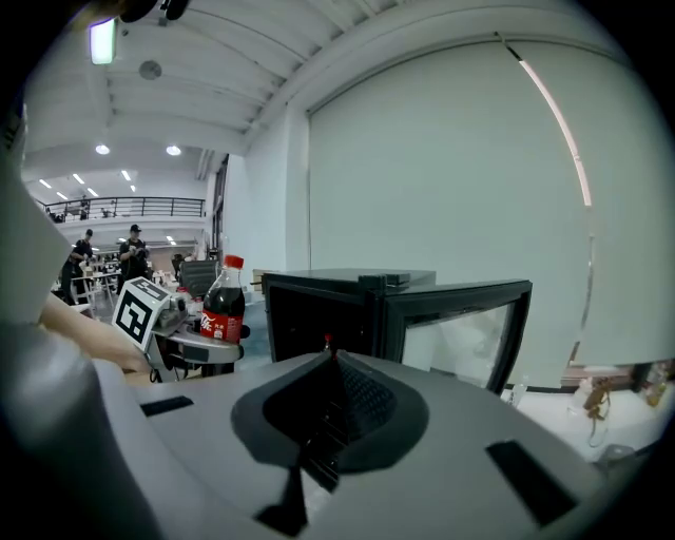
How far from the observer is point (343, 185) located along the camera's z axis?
102.2cm

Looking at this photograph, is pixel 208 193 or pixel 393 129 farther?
pixel 208 193

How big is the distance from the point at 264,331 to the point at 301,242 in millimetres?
724

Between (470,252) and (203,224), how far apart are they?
24.037 feet

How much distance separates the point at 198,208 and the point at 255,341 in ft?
22.223

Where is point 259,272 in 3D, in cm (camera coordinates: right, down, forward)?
(-75.5, 1.6, 145.9)

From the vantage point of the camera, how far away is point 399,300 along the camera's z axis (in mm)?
129

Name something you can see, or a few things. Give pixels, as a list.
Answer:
- fridge [317, 305]

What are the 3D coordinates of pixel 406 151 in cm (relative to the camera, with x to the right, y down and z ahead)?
(38.3, -66.5, 72.0)

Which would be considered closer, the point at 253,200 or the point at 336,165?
the point at 336,165

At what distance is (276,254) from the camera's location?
48.65 inches

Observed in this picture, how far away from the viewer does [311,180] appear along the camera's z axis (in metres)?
1.221

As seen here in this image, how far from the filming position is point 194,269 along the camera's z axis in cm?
162.9

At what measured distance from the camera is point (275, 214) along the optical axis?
3.970 feet

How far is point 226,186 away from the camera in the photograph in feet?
7.845

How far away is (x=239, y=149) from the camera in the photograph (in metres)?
1.620

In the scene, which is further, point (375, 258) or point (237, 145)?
point (237, 145)

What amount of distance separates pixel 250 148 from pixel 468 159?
2.339 m
